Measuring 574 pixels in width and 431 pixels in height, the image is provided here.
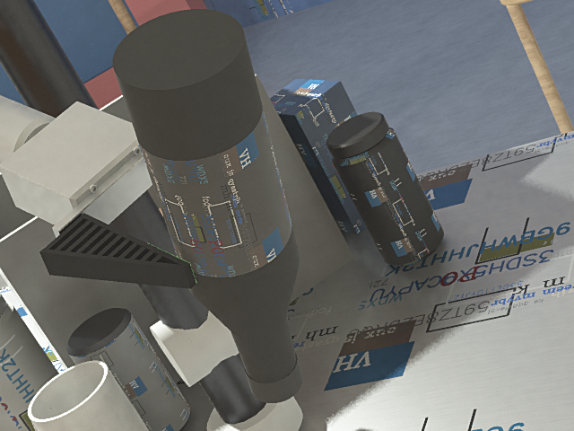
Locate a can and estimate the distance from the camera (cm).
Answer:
[132, 367], 114.2 cm

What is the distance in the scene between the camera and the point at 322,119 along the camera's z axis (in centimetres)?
131.1

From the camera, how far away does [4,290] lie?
1.70m

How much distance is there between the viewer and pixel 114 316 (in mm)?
1158

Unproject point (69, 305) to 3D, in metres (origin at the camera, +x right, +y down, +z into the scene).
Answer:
(-0.204, 0.084, 1.203)

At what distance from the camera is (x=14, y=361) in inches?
48.84

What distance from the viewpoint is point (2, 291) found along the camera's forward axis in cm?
169.9

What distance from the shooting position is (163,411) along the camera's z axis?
3.820 feet

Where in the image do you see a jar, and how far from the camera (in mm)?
(385, 189), 1202 mm

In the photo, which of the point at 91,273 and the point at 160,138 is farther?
the point at 91,273

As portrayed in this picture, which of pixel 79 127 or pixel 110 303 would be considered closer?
pixel 79 127

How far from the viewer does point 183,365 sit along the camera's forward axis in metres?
1.03

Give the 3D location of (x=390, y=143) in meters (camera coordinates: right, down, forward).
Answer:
(0.096, -0.067, 1.197)

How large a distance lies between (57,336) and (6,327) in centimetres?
6.3

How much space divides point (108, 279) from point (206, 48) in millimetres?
146

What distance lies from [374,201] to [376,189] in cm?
1.3

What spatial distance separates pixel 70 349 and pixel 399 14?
10.860ft

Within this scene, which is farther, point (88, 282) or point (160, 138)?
point (88, 282)

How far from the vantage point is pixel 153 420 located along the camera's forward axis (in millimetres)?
1161
